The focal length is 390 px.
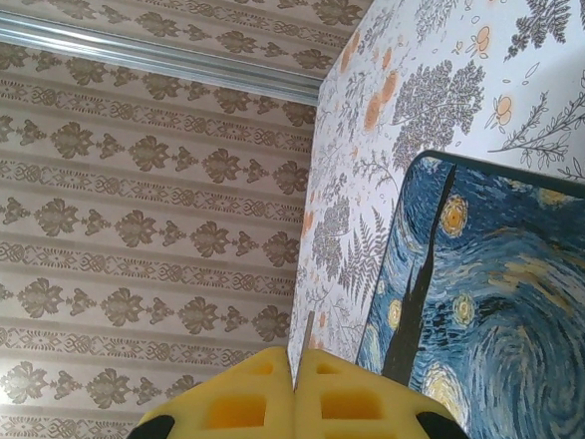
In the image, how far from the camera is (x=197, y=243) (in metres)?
0.726

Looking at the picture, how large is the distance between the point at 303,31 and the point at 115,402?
2.316ft

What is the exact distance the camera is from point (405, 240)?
28.9 centimetres

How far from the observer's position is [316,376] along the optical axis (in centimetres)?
7.6

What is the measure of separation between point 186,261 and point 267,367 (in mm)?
668

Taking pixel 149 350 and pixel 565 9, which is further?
pixel 149 350

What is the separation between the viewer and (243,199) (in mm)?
751

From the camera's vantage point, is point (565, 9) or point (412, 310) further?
point (412, 310)

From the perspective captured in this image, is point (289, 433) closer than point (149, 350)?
Yes

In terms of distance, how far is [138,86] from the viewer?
2.396 ft

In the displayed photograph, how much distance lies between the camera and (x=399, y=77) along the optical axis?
361 mm

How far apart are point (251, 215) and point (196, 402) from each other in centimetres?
68.7

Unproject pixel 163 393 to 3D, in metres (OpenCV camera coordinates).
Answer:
(-0.230, 0.311, 0.690)

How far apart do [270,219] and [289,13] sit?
35.7 centimetres

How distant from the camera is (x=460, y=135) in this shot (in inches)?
9.88

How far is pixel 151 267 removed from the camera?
0.707 m

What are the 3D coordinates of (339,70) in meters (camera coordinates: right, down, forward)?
(0.071, -0.224, 0.585)
